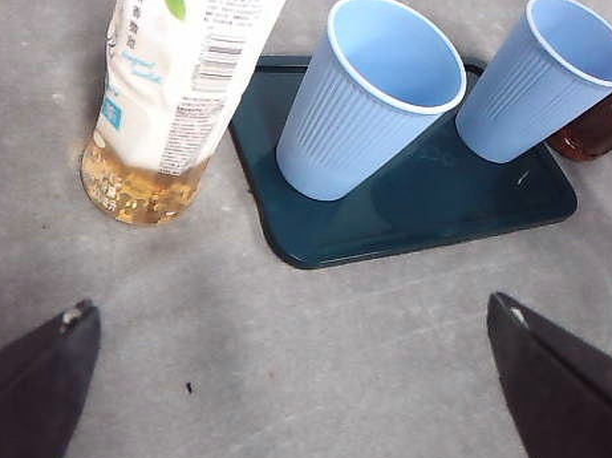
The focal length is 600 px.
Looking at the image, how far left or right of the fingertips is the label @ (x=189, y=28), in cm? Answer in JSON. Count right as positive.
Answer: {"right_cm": -4.0}
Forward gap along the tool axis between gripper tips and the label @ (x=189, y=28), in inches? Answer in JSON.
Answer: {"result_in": 4.7}
